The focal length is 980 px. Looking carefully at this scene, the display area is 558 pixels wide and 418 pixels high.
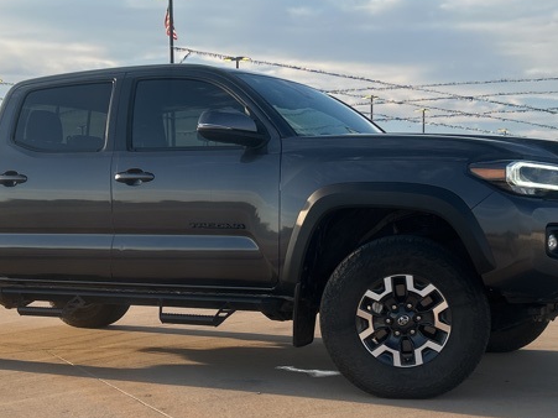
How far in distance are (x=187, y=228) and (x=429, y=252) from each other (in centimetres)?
154

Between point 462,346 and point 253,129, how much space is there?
1729mm

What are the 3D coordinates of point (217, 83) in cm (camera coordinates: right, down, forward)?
(-39, -79, 621)

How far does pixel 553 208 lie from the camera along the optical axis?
17.4 ft

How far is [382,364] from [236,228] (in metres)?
1.19

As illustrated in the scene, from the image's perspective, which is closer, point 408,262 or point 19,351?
point 408,262

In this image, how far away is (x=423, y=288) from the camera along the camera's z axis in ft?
17.7

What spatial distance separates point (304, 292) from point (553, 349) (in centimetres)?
270

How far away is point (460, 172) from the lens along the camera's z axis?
5.36m

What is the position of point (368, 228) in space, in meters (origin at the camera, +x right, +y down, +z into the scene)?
(0.54, 0.12, 5.91)

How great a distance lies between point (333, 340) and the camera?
18.2 ft

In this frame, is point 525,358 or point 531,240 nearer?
point 531,240

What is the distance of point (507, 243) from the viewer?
5.25 meters

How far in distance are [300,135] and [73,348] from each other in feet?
9.58

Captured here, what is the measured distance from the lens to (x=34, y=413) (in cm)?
529

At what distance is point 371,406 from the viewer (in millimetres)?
5460

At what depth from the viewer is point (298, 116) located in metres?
6.23

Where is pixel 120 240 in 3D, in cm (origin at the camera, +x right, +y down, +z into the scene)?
(-102, 21, 627)

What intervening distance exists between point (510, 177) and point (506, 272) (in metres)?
0.51

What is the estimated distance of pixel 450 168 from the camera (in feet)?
17.6

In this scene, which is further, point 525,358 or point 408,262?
point 525,358
